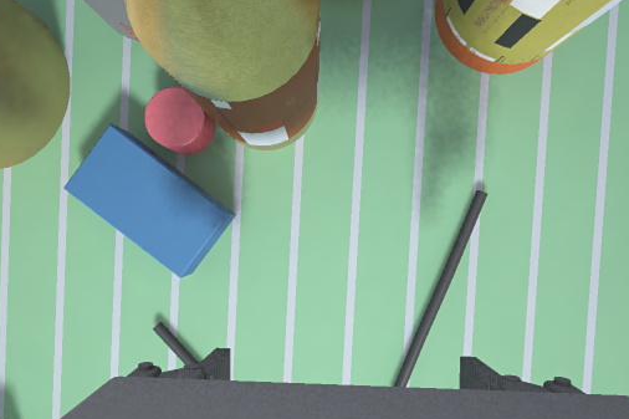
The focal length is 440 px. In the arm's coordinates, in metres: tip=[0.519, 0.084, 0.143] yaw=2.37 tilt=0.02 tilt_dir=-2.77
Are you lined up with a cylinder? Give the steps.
Cylinder: pixel (178, 122)
Going straight down, the gripper lands at: (336, 328)
Gap right in the image ≈ -0.076 m
Gap up in the image ≈ 0.100 m
Image right, in the arm's axes = (cos(yaw), sin(yaw)) = (cos(2.37), sin(2.37)) = (-0.717, 0.697)
Image up, in the arm's axes = (-sin(yaw), cos(yaw)) = (-0.697, -0.717)
Move = gap right · image right + gap up · image up = -0.076 · (-0.717, 0.697) + 0.100 · (-0.697, -0.717) = (-0.015, -0.125) m
Goal = tip + move = (0.519, 0.084) + (-0.015, -0.125) = (0.504, -0.041) m
Distance to move = √((-0.015)² + (-0.125)²) = 0.126 m
Lined up (within 0.02 m)? 0.126 ≥ 0.02, so no
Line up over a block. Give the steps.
Block: pixel (149, 200)
Going straight down, the gripper lands at: (336, 328)
Gap right in the image ≈ -0.090 m
Gap up in the image ≈ 0.063 m
Image right, in the arm's axes = (cos(yaw), sin(yaw)) = (cos(2.37), sin(2.37)) = (-0.717, 0.697)
Image up, in the arm's axes = (-sin(yaw), cos(yaw)) = (-0.697, -0.717)
Move = gap right · image right + gap up · image up = -0.090 · (-0.717, 0.697) + 0.063 · (-0.697, -0.717) = (0.021, -0.108) m
Goal = tip + move = (0.519, 0.084) + (0.021, -0.108) = (0.540, -0.024) m
Distance to move = √(0.021² + (-0.108)²) = 0.110 m
Lined up to begin with (within 0.02 m)? 0.110 ≥ 0.02, so no
